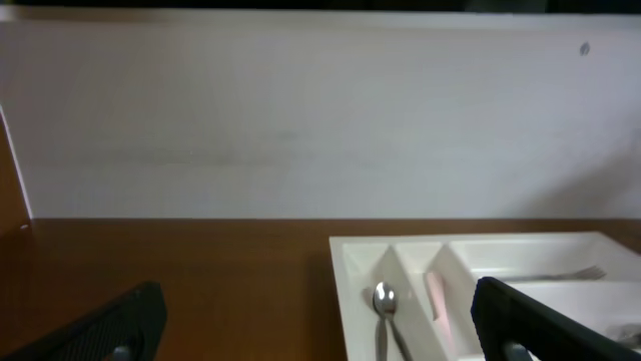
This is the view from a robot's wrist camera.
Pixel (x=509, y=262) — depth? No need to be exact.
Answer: 491mm
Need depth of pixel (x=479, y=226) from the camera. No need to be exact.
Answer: 648mm
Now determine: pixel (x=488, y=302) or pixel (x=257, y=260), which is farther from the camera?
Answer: pixel (x=257, y=260)
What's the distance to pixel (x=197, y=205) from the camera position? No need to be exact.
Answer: 643mm
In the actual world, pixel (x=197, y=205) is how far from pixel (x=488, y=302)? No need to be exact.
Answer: 627mm
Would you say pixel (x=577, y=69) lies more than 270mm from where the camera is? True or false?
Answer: true
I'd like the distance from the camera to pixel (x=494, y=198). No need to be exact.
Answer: 665mm
